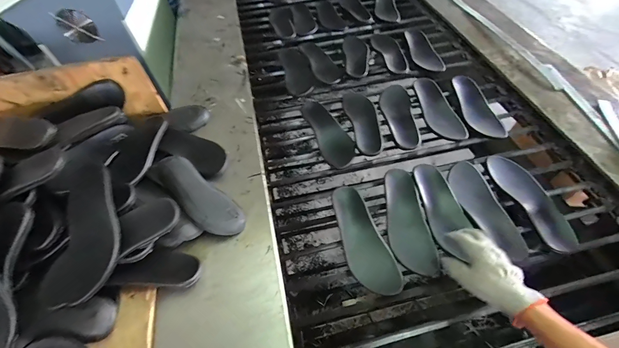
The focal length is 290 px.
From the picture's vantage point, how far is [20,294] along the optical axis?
19.35 inches

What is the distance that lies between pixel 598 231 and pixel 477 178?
0.280 meters

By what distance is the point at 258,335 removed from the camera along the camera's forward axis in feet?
1.684

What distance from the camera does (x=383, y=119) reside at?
2.696 feet

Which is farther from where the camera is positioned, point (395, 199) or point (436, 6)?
point (436, 6)

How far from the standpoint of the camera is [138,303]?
0.538 metres

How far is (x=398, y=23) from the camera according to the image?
110.1 centimetres

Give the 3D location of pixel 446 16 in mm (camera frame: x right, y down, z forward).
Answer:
(514, -589, 1067)

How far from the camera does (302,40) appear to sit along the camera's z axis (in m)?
1.093

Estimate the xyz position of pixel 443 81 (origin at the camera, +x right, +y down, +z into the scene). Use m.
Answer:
(0.420, -0.288, 0.893)

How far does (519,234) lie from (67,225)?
0.906 m

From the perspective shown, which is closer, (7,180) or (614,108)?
(7,180)

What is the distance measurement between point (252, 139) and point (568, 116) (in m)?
0.829

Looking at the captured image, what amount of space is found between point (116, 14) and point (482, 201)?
1264 mm

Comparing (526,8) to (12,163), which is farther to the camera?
(526,8)

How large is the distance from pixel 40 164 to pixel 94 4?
68.1cm

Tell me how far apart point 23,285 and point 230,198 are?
384 mm

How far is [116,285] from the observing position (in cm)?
51.5

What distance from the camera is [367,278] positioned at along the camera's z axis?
56.7 centimetres

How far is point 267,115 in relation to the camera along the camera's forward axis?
3.183ft

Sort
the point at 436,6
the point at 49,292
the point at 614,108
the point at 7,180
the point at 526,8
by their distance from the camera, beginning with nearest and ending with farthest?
1. the point at 49,292
2. the point at 7,180
3. the point at 614,108
4. the point at 436,6
5. the point at 526,8

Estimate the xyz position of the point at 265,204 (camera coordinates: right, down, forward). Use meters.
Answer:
(-0.103, 0.070, 0.663)

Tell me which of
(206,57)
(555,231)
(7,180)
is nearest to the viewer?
(7,180)
